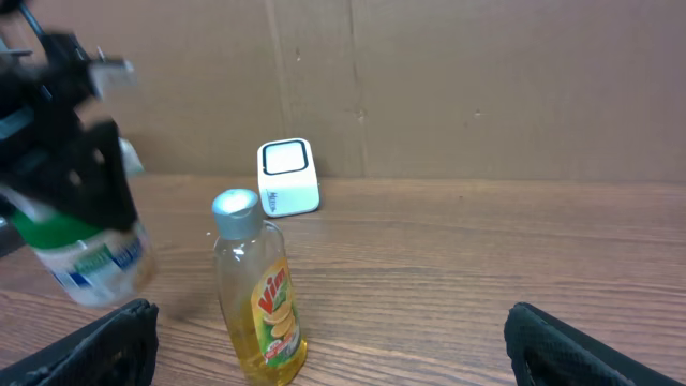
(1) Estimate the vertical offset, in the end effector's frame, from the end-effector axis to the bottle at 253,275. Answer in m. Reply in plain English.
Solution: Move the gripper 0.079 metres down.
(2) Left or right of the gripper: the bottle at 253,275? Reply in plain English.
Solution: The answer is left.
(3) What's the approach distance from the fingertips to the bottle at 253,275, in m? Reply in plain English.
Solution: 0.120 metres from the fingertips.
